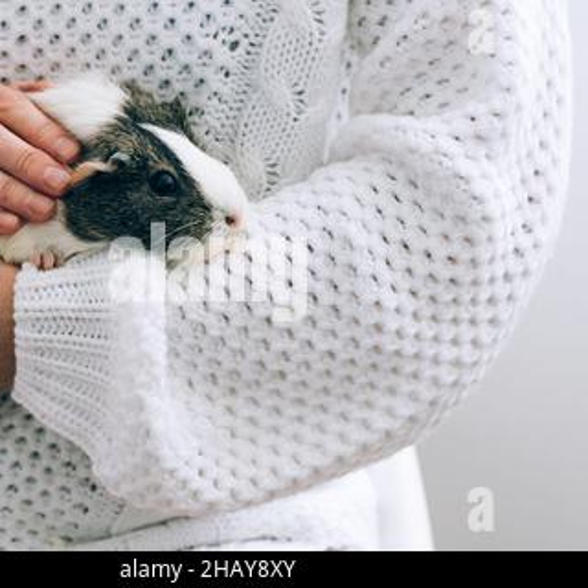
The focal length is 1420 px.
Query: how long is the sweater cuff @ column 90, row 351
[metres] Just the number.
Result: 0.110
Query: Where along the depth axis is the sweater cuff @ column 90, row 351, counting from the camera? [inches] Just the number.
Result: 27.8
